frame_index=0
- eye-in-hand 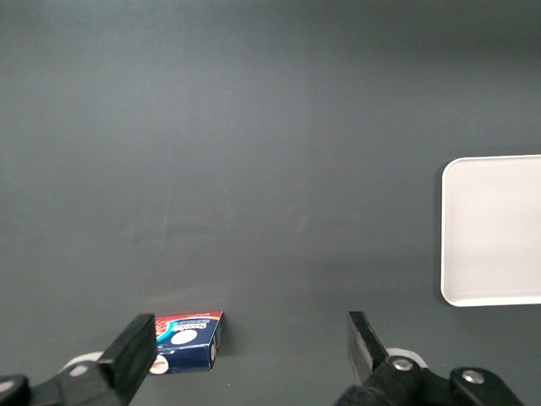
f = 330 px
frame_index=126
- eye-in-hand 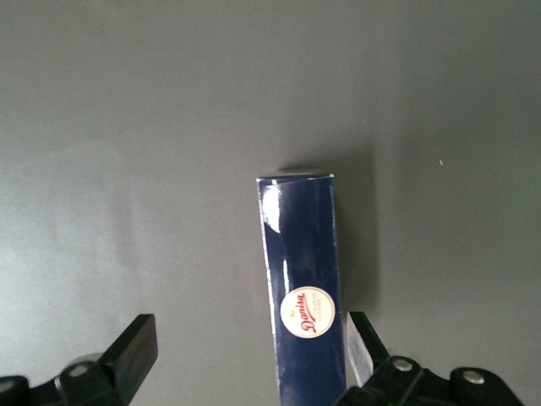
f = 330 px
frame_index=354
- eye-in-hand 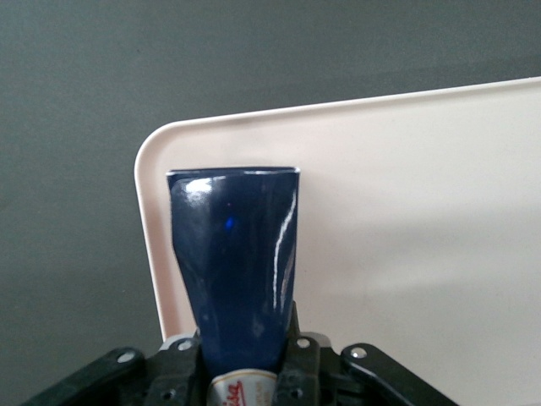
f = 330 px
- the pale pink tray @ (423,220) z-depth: 9.4 in.
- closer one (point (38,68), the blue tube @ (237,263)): The blue tube @ (237,263).
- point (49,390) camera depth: 3.7 in.
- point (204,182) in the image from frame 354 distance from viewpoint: 3.8 in.
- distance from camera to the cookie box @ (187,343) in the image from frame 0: 19.6 in.
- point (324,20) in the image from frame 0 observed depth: 21.3 in.
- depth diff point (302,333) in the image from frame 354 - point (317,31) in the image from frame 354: -3.8 in.
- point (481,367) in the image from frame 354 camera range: 9.9 in.
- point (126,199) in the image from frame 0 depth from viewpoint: 22.8 in.
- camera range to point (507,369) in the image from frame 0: 24.0 in.
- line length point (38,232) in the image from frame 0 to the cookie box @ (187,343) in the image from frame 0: 13.6 in.
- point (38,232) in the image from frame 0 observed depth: 23.1 in.
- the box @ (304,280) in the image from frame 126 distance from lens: 7.1 in.
